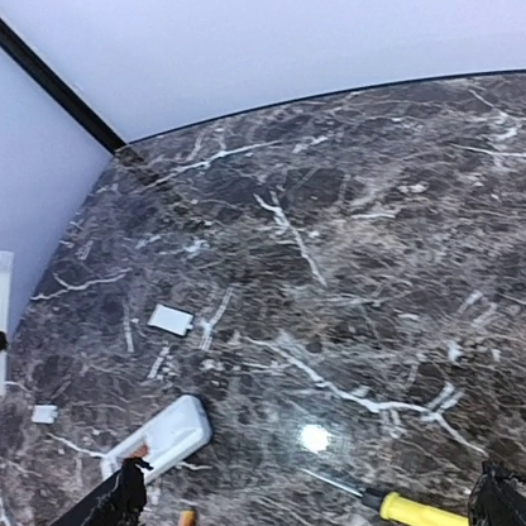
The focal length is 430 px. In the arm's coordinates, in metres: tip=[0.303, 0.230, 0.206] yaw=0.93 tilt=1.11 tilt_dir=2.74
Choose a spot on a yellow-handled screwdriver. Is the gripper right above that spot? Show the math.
Yellow-handled screwdriver: at (444, 525)
Going straight down, the gripper lands at: (438, 518)
Error right in the image ≈ 0.004 m
Error up in the image ≈ -0.005 m
Image right, in the arm's axes = (cos(yaw), sin(yaw)) = (cos(0.93), sin(0.93)) = (0.598, 0.802)
Image up, in the arm's axes = (-sin(yaw), cos(yaw)) = (-0.802, 0.598)
Move = error right × image right + error up × image up = 0.004 × (0.598, 0.802) + (-0.005) × (-0.802, 0.598) = (0.006, 0.000) m
New position = tip + move = (0.303, 0.230) + (0.006, 0.000) = (0.309, 0.230) m
Distance to move = √(0.006² + 0.000²) = 0.006 m
Lined up (within 0.02 m)? 0.006 < 0.02, so yes
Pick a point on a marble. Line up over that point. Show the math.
Marble: at (435, 276)
Going straight down, the gripper lands at: (438, 518)
Error right in the image ≈ 0.019 m
Error up in the image ≈ 0.182 m
Image right, in the arm's axes = (cos(yaw), sin(yaw)) = (cos(0.93), sin(0.93)) = (0.598, 0.802)
Image up, in the arm's axes = (-sin(yaw), cos(yaw)) = (-0.802, 0.598)
Move = error right × image right + error up × image up = 0.019 × (0.598, 0.802) + 0.182 × (-0.802, 0.598) = (-0.135, 0.124) m
New position = tip + move = (0.303, 0.230) + (-0.135, 0.124) = (0.168, 0.354) m
Distance to move = √((-0.135)² + 0.124²) = 0.183 m
Lined up already (within 0.02 m)? 0.183 ≥ 0.02, so no
